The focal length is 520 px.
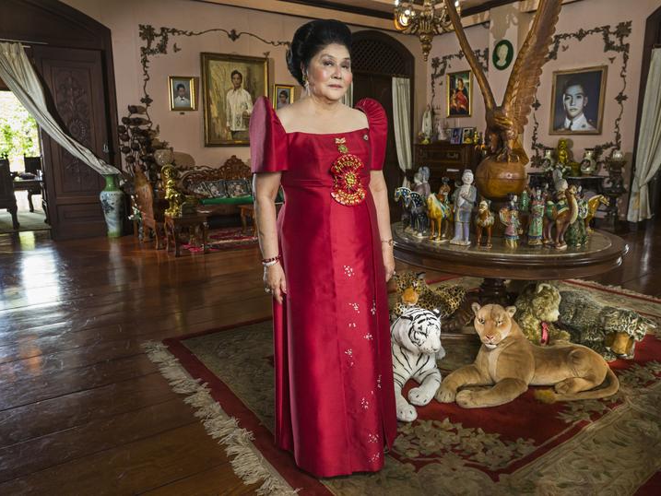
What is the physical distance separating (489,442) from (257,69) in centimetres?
729

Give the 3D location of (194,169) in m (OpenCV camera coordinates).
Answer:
(-2.06, -1.20, 7.93)

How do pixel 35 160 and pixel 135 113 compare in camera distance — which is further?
pixel 35 160

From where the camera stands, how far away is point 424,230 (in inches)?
131

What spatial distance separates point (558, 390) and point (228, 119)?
22.1 feet

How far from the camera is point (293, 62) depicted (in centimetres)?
190

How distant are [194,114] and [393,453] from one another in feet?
22.3

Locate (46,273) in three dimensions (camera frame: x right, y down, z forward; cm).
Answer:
(-288, 26, 531)

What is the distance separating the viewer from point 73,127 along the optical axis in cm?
718

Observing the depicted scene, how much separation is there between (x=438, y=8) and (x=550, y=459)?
287 inches

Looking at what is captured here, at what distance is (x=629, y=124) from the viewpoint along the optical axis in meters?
7.34

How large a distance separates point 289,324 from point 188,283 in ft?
10.3

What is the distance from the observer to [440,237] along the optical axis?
318 centimetres

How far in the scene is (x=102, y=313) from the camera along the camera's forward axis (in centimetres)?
400

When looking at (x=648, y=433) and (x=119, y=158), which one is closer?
(x=648, y=433)

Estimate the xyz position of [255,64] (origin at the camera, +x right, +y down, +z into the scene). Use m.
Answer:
(-1.18, -2.89, 8.22)

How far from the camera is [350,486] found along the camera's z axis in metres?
1.94

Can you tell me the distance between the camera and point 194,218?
6.13 metres

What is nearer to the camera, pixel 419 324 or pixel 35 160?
pixel 419 324

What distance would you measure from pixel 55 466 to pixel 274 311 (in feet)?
3.64

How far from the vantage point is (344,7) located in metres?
8.73

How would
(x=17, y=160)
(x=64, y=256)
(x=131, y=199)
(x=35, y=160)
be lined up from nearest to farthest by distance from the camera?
1. (x=64, y=256)
2. (x=131, y=199)
3. (x=35, y=160)
4. (x=17, y=160)

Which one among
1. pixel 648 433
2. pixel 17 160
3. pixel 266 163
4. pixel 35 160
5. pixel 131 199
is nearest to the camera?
pixel 266 163
